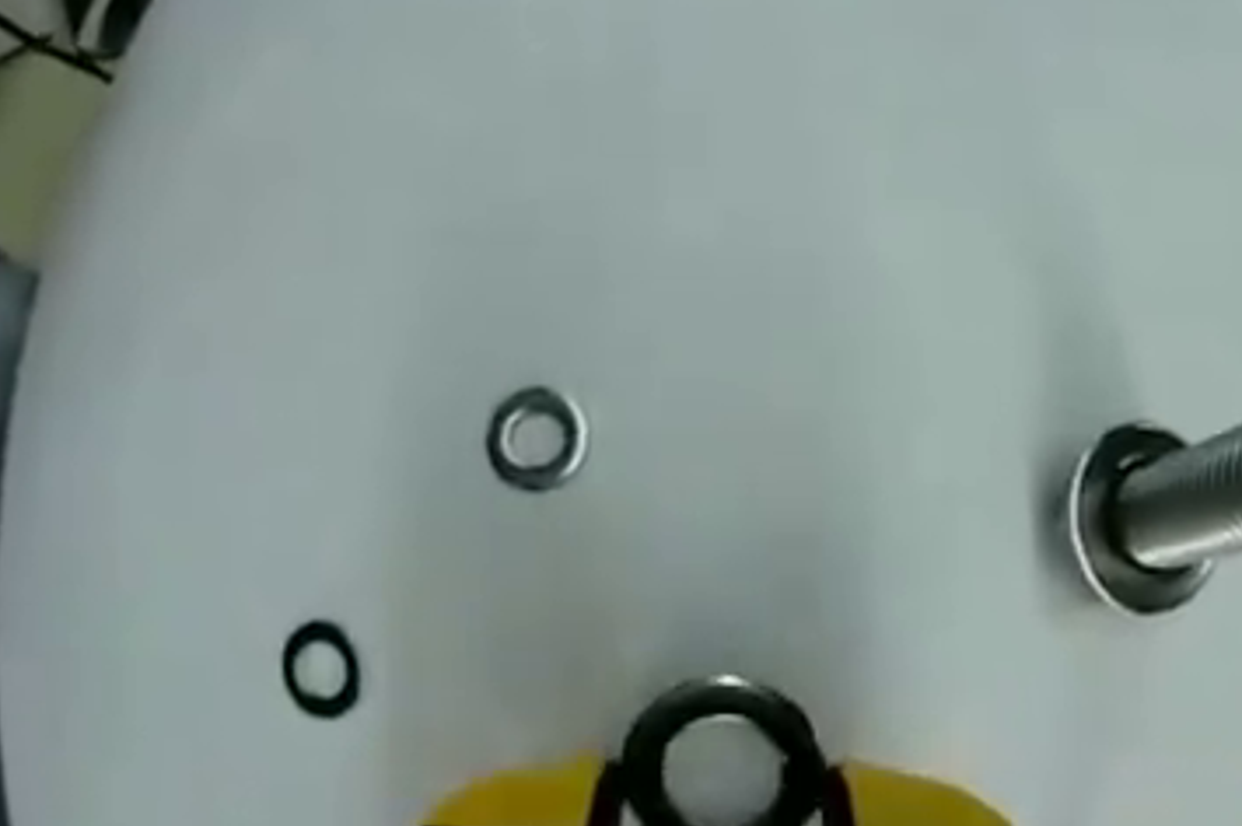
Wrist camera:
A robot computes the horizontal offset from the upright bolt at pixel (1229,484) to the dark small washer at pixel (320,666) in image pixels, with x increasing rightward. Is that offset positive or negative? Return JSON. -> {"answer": "negative"}
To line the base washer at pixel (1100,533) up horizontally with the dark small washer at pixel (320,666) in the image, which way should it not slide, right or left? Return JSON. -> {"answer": "right"}
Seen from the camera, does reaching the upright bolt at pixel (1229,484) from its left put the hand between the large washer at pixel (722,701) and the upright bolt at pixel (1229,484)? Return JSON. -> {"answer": "yes"}
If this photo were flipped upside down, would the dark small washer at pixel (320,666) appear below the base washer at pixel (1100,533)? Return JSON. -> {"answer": "no"}
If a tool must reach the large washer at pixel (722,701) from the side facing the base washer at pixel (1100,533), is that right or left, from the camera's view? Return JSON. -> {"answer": "right"}
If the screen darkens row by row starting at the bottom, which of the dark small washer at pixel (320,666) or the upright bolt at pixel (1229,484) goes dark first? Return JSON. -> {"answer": "the dark small washer"}
